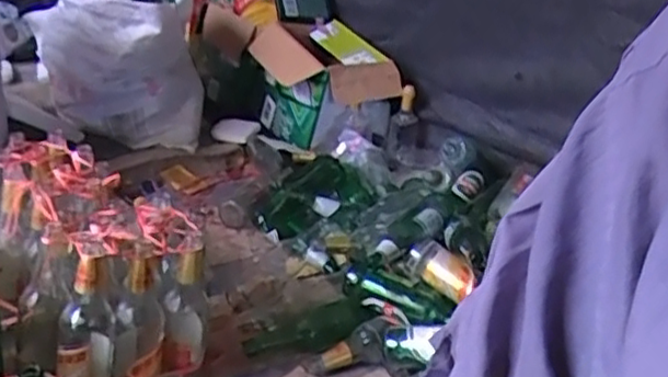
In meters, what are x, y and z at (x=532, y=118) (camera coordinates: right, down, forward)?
(0.428, -0.150, 1.516)

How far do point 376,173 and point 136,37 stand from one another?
581 millimetres

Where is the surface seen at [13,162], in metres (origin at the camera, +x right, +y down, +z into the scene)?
(-0.488, -0.039, 1.071)

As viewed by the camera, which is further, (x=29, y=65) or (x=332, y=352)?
(x=29, y=65)

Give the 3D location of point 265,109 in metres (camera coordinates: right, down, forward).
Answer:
(-0.174, -0.201, 1.786)

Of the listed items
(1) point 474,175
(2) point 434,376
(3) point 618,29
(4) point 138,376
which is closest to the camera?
(2) point 434,376

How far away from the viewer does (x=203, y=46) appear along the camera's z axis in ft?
6.174

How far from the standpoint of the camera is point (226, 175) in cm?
166.3

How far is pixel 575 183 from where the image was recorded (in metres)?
0.300

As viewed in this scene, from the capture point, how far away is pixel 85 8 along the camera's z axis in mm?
1456

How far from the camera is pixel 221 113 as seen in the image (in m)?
1.802

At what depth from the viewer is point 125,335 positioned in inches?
37.96

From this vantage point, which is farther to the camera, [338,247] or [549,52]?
[549,52]

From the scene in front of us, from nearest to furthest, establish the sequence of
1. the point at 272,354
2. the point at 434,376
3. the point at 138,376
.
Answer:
the point at 434,376, the point at 138,376, the point at 272,354

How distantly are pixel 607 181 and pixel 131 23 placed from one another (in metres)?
1.347

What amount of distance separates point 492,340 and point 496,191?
1092 millimetres

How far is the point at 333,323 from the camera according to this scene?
1.177m

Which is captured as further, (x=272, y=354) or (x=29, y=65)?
(x=29, y=65)

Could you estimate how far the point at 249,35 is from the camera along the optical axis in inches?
70.83

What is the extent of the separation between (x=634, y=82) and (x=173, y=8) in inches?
55.76

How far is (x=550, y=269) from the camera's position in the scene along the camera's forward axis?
29.4 cm

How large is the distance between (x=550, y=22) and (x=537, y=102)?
0.167 m

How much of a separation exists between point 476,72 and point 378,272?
63.5 centimetres
